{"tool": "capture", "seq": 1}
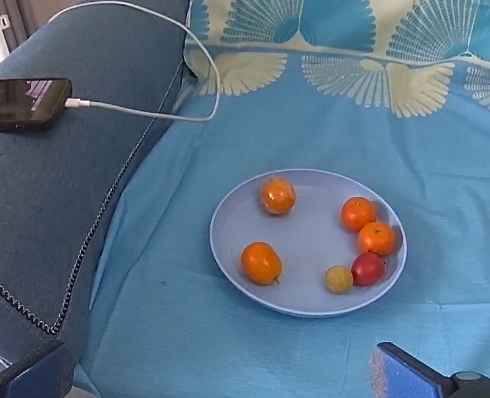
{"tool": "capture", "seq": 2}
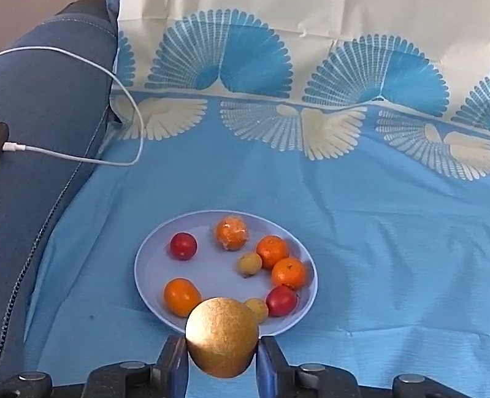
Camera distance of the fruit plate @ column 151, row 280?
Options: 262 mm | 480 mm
480 mm
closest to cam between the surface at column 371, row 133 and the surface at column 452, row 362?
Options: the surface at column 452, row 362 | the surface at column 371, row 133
the surface at column 452, row 362
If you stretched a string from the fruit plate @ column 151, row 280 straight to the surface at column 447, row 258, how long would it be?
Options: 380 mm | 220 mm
380 mm
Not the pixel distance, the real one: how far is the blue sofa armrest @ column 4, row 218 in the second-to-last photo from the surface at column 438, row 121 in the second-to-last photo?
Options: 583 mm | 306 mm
583 mm
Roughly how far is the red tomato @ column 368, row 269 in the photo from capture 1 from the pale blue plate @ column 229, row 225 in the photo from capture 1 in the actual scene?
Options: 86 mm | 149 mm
149 mm
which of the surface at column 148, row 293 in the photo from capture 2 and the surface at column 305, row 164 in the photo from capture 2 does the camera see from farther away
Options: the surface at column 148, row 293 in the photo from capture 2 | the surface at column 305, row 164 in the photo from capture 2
the surface at column 305, row 164 in the photo from capture 2
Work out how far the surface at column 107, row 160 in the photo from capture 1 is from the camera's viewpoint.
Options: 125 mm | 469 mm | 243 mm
469 mm
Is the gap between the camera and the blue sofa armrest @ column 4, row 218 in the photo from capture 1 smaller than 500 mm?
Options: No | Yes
Yes
